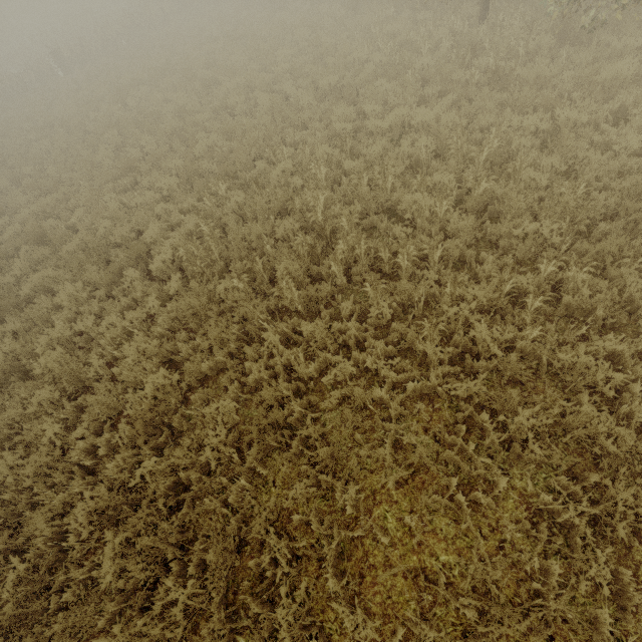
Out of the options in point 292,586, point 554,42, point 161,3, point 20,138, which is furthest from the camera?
point 161,3

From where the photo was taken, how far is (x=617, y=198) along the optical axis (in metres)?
4.98

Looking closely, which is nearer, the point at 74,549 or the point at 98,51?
the point at 74,549

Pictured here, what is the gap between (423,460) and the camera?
395cm

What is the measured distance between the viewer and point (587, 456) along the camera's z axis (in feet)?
11.9

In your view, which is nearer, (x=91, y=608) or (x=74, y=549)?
(x=91, y=608)

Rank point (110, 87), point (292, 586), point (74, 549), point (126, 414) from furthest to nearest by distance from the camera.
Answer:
1. point (110, 87)
2. point (126, 414)
3. point (74, 549)
4. point (292, 586)

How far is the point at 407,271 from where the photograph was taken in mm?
5453

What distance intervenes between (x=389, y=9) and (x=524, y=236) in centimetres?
1285

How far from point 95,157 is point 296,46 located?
9278 mm

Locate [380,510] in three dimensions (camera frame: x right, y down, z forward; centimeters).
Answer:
(71, 226, 383)

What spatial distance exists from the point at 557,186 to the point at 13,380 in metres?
10.8

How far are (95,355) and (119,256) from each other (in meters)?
3.06

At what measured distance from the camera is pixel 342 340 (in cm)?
515

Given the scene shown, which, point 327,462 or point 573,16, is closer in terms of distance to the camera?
point 327,462

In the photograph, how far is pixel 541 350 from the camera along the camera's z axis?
4.16 metres

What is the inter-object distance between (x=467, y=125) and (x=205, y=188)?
6.81m

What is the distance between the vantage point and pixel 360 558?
3625mm

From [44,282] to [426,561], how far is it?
9.76m

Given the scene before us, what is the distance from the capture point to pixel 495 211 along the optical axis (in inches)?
231

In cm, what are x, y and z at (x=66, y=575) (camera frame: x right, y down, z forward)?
(-336, 336, 424)

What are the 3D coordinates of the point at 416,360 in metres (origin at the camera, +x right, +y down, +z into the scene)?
(1.42, 0.59, 4.77)

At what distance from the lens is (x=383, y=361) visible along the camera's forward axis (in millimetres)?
4410
